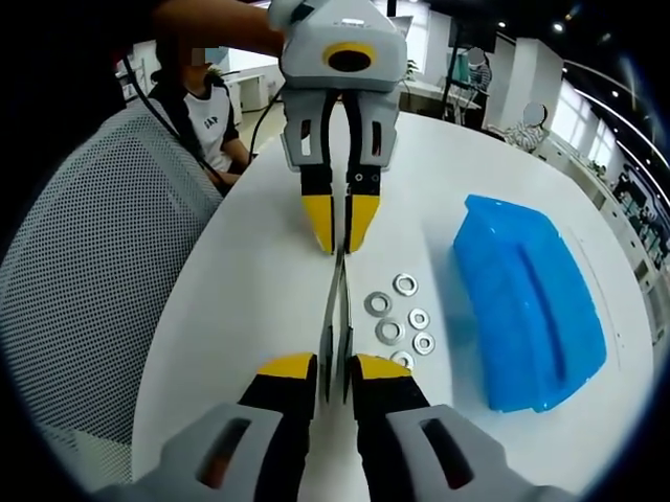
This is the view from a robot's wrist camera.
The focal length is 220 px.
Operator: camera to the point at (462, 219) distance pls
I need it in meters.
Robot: about 0.22 m
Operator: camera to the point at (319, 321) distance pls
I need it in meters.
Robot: about 0.14 m
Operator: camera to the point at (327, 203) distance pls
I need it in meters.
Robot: about 0.15 m
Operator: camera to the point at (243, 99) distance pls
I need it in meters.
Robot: about 2.88 m
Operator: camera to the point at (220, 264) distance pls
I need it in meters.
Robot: about 0.17 m
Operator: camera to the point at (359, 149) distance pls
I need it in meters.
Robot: about 0.14 m
